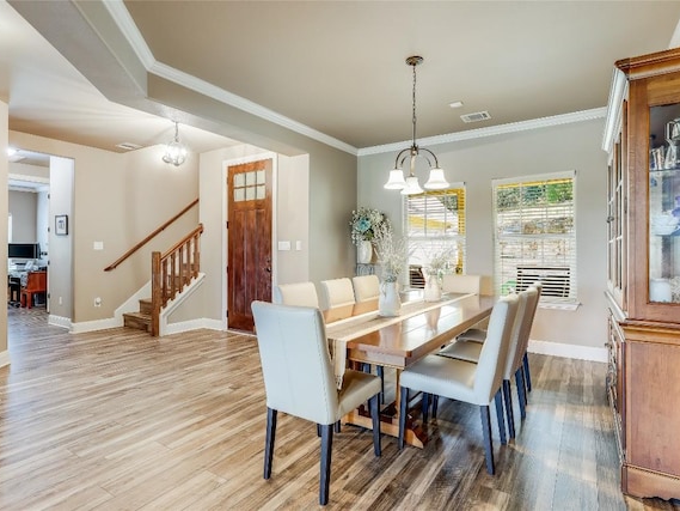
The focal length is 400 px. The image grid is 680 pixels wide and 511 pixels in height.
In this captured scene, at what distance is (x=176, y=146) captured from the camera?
493cm

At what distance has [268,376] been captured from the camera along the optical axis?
2.11 meters

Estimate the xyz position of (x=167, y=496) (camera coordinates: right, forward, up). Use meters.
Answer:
(-0.85, 2.00, -1.18)

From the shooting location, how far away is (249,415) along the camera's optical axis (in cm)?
295

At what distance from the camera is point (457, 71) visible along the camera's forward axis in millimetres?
3368

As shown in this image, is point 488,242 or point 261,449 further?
point 488,242

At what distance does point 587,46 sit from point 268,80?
2547 millimetres

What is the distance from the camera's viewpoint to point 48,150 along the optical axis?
5514 mm

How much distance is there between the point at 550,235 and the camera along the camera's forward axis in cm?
460

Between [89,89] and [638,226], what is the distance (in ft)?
14.5

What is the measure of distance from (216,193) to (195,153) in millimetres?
1388

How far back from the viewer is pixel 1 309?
13.9ft

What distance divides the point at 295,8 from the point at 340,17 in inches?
11.4

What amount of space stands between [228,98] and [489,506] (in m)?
3.82

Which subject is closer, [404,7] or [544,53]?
[404,7]

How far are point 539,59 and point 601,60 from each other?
1.64 feet

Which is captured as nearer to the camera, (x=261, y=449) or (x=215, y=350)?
(x=261, y=449)

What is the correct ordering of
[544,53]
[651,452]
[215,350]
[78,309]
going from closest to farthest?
[651,452] → [544,53] → [215,350] → [78,309]

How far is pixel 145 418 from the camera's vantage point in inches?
115

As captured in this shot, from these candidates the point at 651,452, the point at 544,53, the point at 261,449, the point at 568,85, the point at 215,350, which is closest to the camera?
the point at 651,452

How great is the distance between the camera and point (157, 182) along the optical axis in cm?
683

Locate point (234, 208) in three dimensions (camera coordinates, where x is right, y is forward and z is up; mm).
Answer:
(-1538, 5920, 682)

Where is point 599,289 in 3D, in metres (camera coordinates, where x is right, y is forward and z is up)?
(2.79, 4.31, -0.36)
